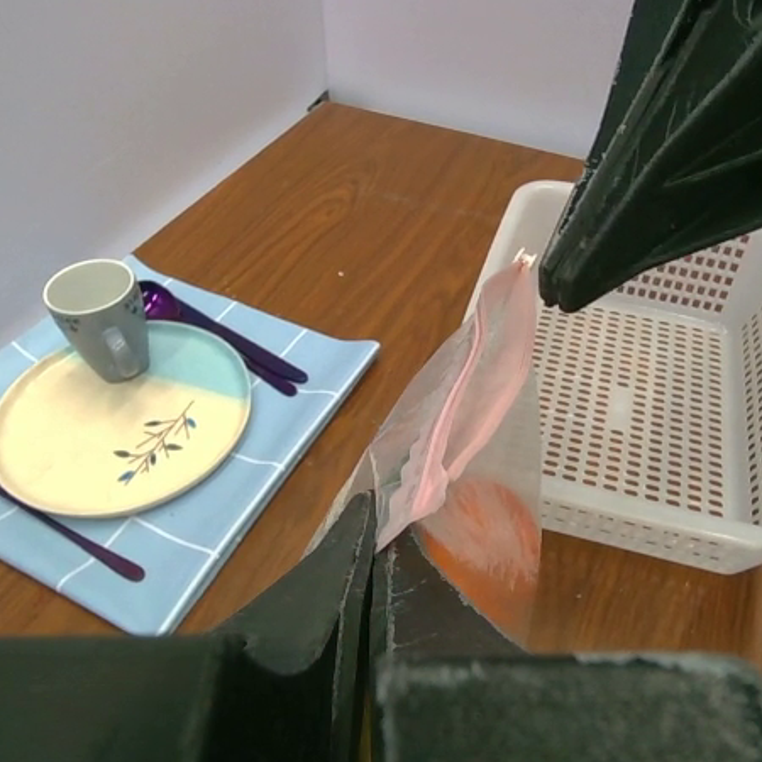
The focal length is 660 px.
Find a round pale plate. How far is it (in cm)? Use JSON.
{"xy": [121, 434], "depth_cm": 53.0}
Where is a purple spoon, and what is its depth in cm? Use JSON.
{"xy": [241, 339], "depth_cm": 61.2}
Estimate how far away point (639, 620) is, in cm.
44.3
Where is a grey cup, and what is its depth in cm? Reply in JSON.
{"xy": [99, 319], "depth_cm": 50.2}
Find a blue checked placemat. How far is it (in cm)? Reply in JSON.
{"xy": [325, 366], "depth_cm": 59.0}
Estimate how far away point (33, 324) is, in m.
0.632
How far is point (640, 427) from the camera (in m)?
0.548
